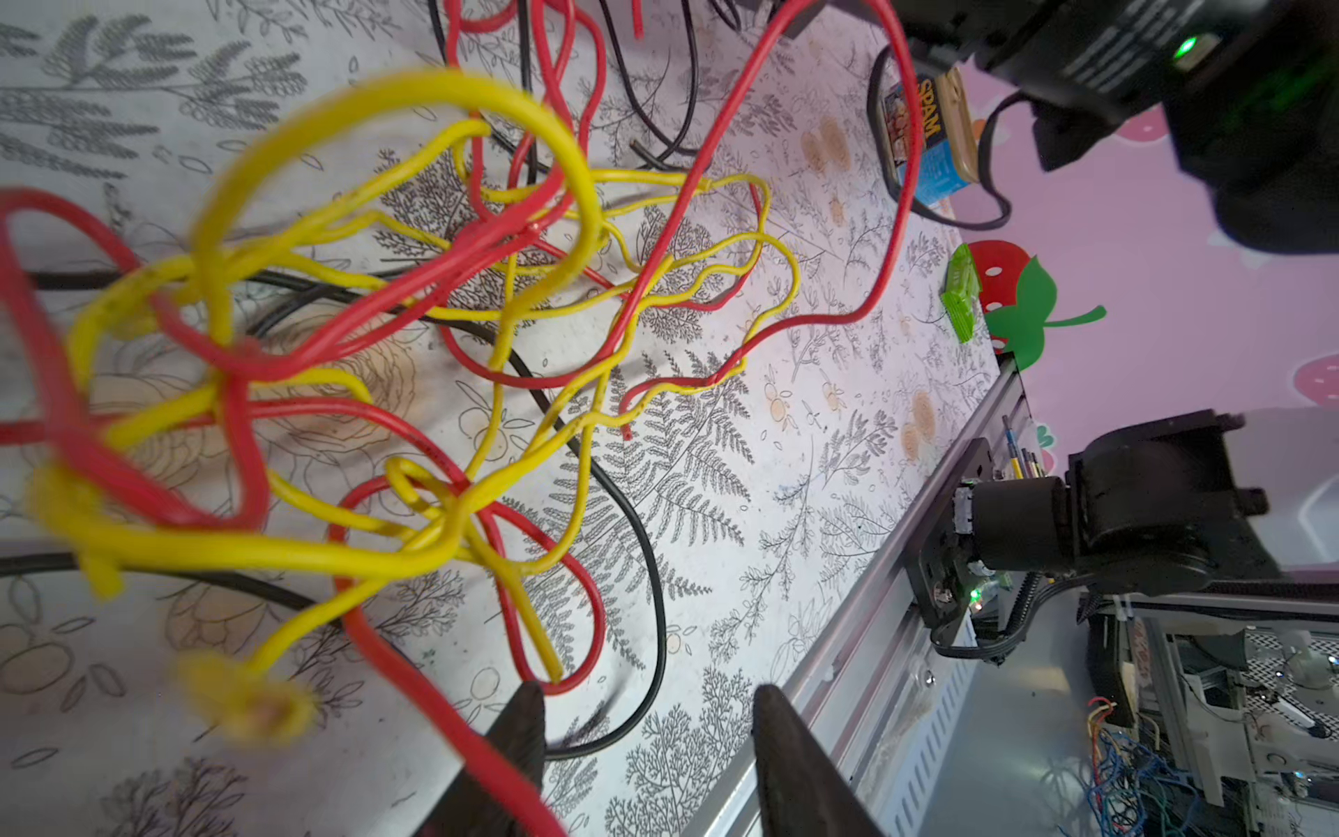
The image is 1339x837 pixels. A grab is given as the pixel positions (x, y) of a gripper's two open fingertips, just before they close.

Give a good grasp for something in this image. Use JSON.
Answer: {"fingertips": [[488, 322], [568, 474]]}

